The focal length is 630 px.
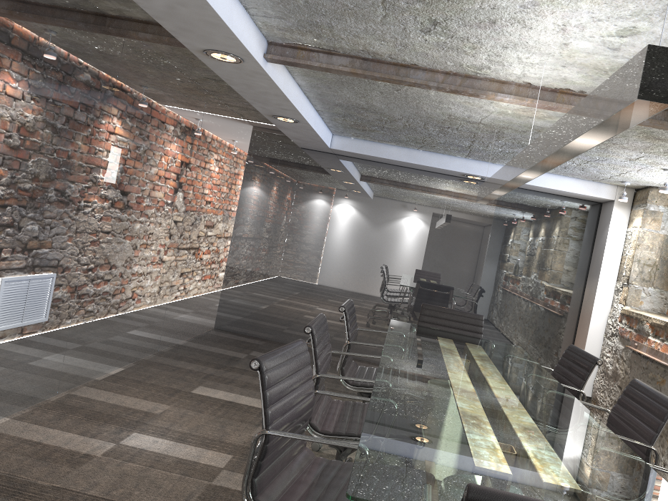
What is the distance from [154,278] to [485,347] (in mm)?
2478

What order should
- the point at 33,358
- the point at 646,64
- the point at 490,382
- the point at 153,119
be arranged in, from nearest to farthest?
the point at 646,64 → the point at 490,382 → the point at 33,358 → the point at 153,119

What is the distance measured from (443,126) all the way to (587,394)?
2965 millimetres

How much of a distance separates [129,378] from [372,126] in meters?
2.70

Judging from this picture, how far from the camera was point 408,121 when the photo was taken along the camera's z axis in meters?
4.70

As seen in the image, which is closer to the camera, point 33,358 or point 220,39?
point 220,39

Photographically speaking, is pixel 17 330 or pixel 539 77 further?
pixel 17 330

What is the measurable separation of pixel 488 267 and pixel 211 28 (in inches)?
167

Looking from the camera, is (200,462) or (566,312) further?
(566,312)

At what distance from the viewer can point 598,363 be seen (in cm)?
347

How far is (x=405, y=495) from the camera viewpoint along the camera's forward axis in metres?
1.40

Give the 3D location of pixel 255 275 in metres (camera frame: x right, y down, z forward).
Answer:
(-0.81, 0.26, 6.61)

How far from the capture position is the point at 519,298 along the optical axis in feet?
20.5

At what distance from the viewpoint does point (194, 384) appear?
176 inches

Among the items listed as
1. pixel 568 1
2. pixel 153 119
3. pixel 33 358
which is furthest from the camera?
pixel 153 119

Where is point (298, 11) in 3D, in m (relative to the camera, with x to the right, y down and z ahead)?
(-0.15, -1.04, 2.74)

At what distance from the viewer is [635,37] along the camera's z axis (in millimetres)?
2281

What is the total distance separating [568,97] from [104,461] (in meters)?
2.83

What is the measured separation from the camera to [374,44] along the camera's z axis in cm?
299

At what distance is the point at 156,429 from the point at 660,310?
14.0 ft

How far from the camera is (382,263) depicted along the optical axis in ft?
21.1

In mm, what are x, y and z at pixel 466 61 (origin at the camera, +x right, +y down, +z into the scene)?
(624, -890, 2961)

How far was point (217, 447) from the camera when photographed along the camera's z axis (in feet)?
11.1
